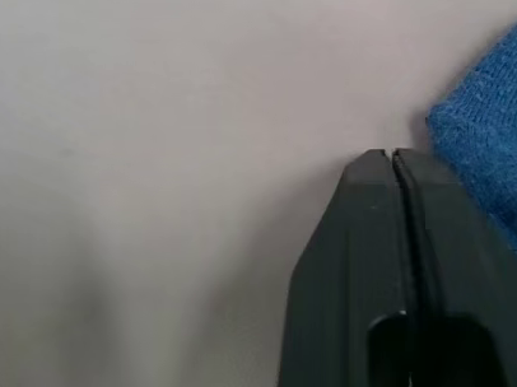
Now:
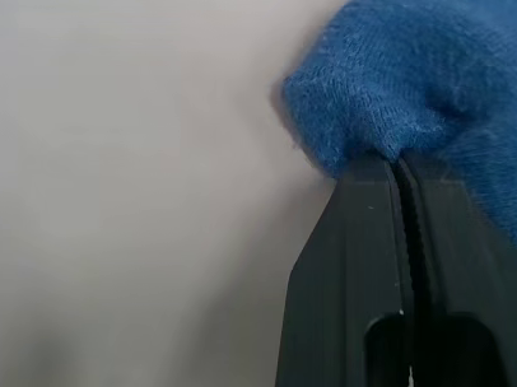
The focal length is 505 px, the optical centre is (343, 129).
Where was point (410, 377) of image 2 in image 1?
on the gripper
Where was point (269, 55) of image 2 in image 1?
[414, 82]
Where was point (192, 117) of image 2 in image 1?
[343, 150]
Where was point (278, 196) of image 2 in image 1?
hidden
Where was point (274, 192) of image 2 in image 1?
hidden
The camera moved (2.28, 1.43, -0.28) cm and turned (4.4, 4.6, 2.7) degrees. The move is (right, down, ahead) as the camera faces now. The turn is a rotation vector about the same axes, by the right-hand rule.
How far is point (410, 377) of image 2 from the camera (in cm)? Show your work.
Match in image 1: it moves with the camera, so can't triangulate
Depth ≈ 6.5 cm
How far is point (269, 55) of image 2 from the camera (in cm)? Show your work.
Match in image 1: (414, 82)
Lens distortion: small
Corrected for the turn = (414, 82) rotated by (-4.4, -4.6, -2.7) degrees = (371, 119)
Disparity in x = 371 − 269 = 102 px
Pixels from centre = 371 − 343 = 28 px
Depth = (focal length × move right − pixels from centre × move ahead) ÷ disparity = (505 × 2.28 − 28 × (-0.28)) ÷ 102 = (1151.4 − (-7.84)) ÷ 102 = 1159.24 ÷ 102 = 11.4 cm
